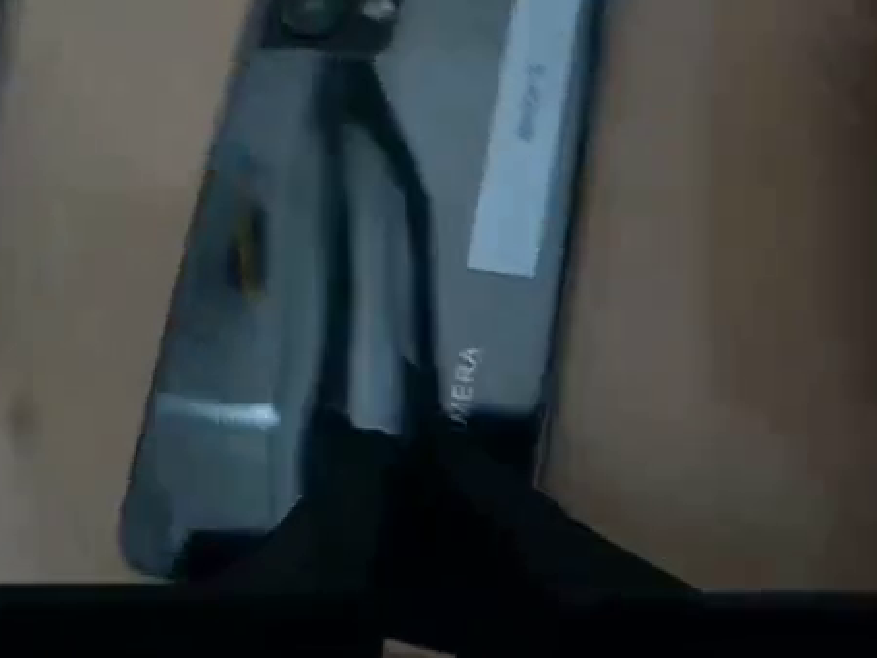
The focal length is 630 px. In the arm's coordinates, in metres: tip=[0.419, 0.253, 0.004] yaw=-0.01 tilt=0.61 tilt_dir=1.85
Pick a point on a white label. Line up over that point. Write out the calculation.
White label: pixel (521, 134)
Going straight down, the gripper lands at: (412, 458)
Error right in the image ≈ 0.021 m
Error up in the image ≈ 0.056 m
Image right, in the arm's axes = (cos(yaw), sin(yaw)) = (cos(-0.01), sin(-0.01)) = (1.000, -0.010)
Image up, in the arm's axes = (-sin(yaw), cos(yaw)) = (0.010, 1.000)
Move = error right · image right + error up · image up = 0.021 · (1.000, -0.010) + 0.056 · (0.010, 1.000) = (0.022, 0.056) m
Goal = tip + move = (0.419, 0.253) + (0.022, 0.056) = (0.441, 0.309) m
Distance to move = √(0.022² + 0.056²) = 0.060 m
Lined up to begin with (within 0.02 m)? 0.060 ≥ 0.02, so no
